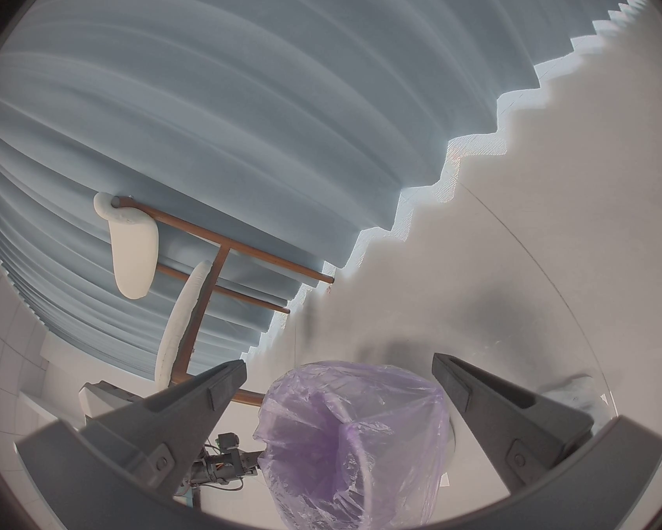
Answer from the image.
Input: Check whether the surface at (189, 272) lies at a greater depth than the surface at (416, 438). (yes/no)
Output: yes
Input: Check whether the surface at (498, 346) lies at a greater depth than the surface at (175, 176). (yes/no)
Output: no
Input: What's the distance to the surface at (425, 154) from the camera position?
Output: 0.406 metres
